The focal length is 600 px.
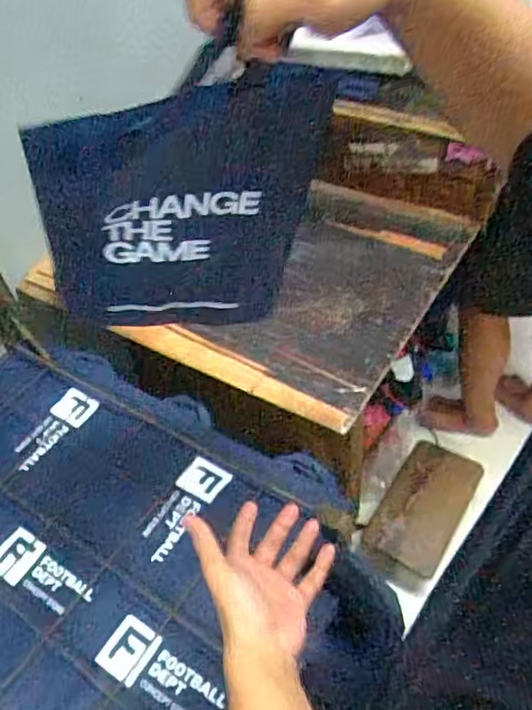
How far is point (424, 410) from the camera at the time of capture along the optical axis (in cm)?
175.1

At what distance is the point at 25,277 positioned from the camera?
3.905 feet

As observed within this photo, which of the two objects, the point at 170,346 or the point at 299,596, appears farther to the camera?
the point at 170,346

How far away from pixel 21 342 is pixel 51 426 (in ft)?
0.590

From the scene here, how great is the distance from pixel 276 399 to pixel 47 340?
396 mm

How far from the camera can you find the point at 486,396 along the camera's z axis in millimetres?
1740

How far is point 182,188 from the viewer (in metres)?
0.551

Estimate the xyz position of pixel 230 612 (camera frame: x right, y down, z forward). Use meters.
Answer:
(-0.027, 0.192, 0.444)

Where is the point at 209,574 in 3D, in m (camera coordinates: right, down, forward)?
(-0.045, 0.174, 0.471)

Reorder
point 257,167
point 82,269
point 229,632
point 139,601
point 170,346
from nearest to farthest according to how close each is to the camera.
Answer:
point 229,632 → point 257,167 → point 82,269 → point 139,601 → point 170,346

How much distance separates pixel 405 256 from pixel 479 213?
0.499ft

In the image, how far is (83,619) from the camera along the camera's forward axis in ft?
2.277

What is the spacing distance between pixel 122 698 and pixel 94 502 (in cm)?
24.8

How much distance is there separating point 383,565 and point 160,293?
3.310 feet

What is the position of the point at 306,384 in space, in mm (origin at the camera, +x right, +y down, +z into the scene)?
(61, 46, 926)

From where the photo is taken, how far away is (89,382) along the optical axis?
0.948 m

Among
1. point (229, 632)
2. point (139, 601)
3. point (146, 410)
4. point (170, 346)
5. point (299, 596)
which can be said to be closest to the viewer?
point (229, 632)

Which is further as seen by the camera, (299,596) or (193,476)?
(193,476)

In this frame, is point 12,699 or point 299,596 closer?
point 299,596

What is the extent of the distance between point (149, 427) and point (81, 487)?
0.126 m

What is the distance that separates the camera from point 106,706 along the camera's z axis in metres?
0.632

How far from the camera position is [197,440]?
0.854m

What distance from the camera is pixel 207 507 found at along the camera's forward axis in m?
0.773
